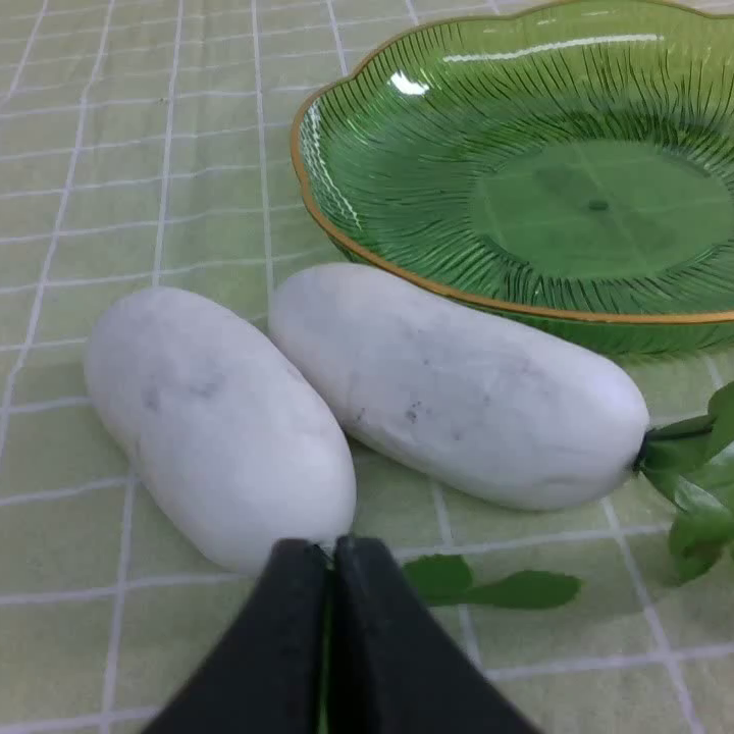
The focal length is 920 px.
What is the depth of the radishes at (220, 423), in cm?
25.8
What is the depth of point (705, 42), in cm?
42.5
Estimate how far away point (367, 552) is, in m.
0.110
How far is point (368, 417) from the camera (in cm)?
25.7
